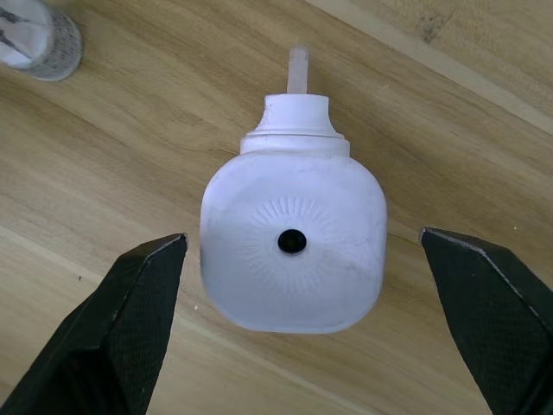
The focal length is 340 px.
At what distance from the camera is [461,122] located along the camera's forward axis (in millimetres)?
126

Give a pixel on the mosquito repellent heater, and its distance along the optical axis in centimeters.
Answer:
[295,286], 9.2 centimeters

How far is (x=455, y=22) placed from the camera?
0.12m

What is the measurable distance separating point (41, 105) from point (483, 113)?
0.17m

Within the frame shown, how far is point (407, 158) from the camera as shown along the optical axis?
0.13m

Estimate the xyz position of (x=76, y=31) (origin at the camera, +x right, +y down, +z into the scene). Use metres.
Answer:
(-0.075, -0.066, 0.124)

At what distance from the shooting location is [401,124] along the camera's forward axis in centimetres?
12.6

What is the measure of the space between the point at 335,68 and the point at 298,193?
0.198 ft

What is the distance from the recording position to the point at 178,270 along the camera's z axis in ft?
0.32

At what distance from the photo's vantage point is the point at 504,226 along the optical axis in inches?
5.14

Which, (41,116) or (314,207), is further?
(41,116)

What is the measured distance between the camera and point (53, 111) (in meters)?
0.13

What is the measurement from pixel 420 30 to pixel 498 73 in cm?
3.3

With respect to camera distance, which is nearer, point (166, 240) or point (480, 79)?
point (166, 240)

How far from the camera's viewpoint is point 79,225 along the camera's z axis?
0.14 m

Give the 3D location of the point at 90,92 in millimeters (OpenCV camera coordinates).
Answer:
(-72, -44, 129)

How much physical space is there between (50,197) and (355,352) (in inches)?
5.60
